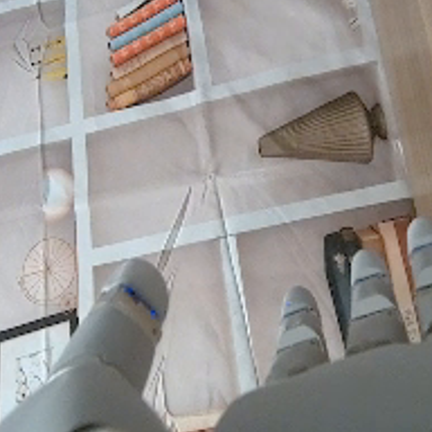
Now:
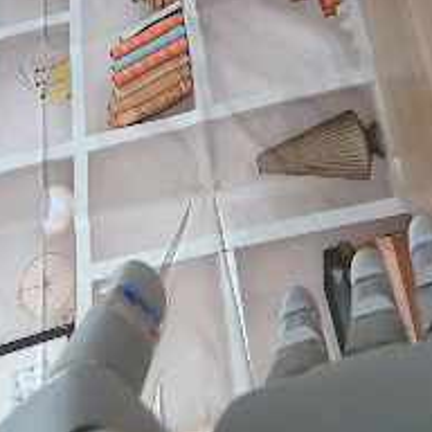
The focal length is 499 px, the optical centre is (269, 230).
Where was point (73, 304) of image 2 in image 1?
[74, 289]
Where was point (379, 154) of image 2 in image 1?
[381, 137]
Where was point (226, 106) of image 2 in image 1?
[225, 88]
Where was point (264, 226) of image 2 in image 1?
[265, 210]
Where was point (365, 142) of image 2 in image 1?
[368, 125]
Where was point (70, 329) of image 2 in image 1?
[72, 318]
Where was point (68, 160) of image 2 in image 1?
[67, 143]
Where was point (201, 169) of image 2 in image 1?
[201, 153]
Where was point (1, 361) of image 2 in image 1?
[5, 345]
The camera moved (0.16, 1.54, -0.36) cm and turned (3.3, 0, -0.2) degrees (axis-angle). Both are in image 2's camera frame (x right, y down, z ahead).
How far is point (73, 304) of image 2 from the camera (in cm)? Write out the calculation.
In image 1: (74, 289)
Lens distortion: small, but non-square pixels can throw off triangulation
Depth by eye ≈ 50.3 cm
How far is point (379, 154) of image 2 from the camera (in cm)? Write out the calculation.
In image 1: (381, 137)
Lens distortion: small, but non-square pixels can throw off triangulation
Depth by eye ≈ 51.0 cm
